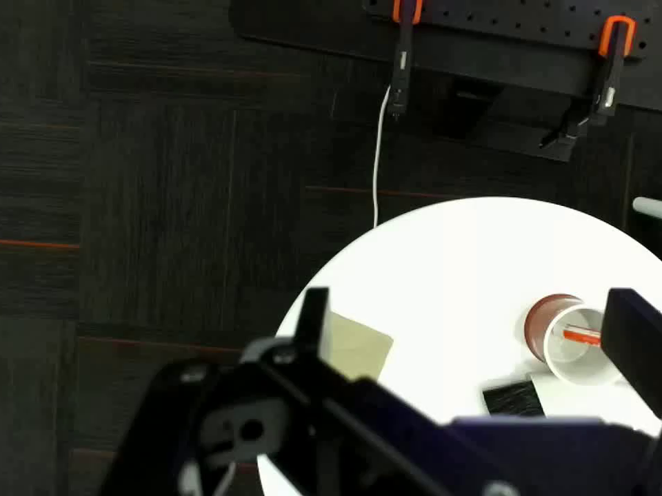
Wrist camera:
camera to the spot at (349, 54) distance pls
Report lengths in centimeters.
54.8
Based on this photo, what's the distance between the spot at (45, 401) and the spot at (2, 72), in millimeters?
899
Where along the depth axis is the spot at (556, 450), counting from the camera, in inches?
3.4
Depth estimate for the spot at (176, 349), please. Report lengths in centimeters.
140.3
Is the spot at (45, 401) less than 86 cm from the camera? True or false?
False.
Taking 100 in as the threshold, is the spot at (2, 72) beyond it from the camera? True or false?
False.
